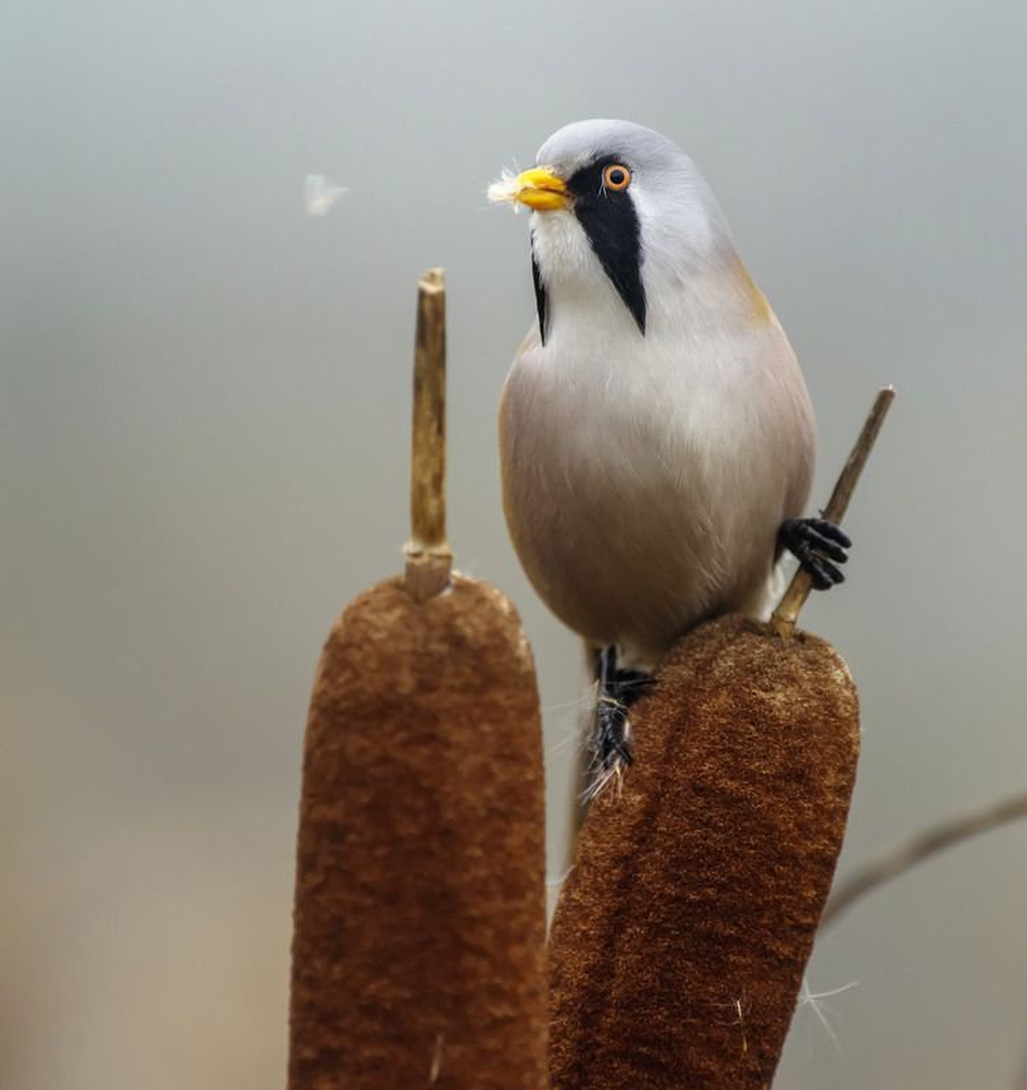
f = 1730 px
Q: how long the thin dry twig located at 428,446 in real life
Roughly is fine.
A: About 4 centimetres
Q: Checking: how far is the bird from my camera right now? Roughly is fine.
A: About 26 centimetres
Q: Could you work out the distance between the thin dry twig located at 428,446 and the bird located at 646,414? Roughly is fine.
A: About 6 centimetres
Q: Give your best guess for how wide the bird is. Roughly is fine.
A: About 5 centimetres
